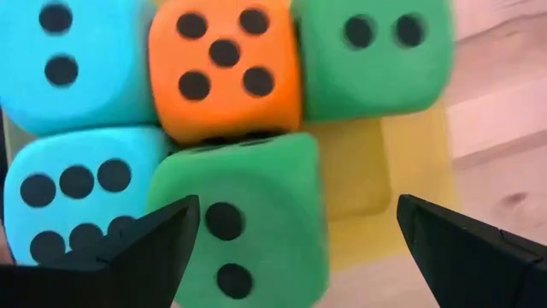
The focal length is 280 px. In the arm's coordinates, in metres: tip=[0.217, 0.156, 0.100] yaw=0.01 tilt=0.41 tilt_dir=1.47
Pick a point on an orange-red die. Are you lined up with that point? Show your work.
Orange-red die: at (225, 65)
Going straight down, the gripper lands at: (298, 201)
Gap right in the image ≈ -0.034 m
Gap up in the image ≈ 0.066 m
Image right, in the arm's axes = (cos(yaw), sin(yaw)) = (cos(0.01), sin(0.01)) = (1.000, 0.010)
Image up, in the arm's axes = (-sin(yaw), cos(yaw)) = (-0.010, 1.000)
Move = gap right × image right + gap up × image up = -0.034 × (1.000, 0.010) + 0.066 × (-0.010, 1.000) = (-0.035, 0.066) m
Target = tip + move = (0.217, 0.156) + (-0.035, 0.066) = (0.182, 0.222) m
Length of the move = √((-0.035)² + 0.066²) = 0.075 m
Lined up (within 0.02 m)? 0.075 ≥ 0.02, so no
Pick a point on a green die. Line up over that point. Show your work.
Green die: at (377, 43)
Going straight down, the gripper lands at: (298, 201)
Gap right in the image ≈ 0.043 m
Gap up in the image ≈ 0.078 m
Image right, in the arm's axes = (cos(yaw), sin(yaw)) = (cos(0.01), sin(0.01)) = (1.000, 0.010)
Image up, in the arm's axes = (-sin(yaw), cos(yaw)) = (-0.010, 1.000)
Move = gap right × image right + gap up × image up = 0.043 × (1.000, 0.010) + 0.078 × (-0.010, 1.000) = (0.042, 0.078) m
Target = tip + move = (0.217, 0.156) + (0.042, 0.078) = (0.259, 0.234) m
Length of the move = √(0.042² + 0.078²) = 0.089 m
Lined up before the move (within 0.02 m)? 0.089 ≥ 0.02, so no
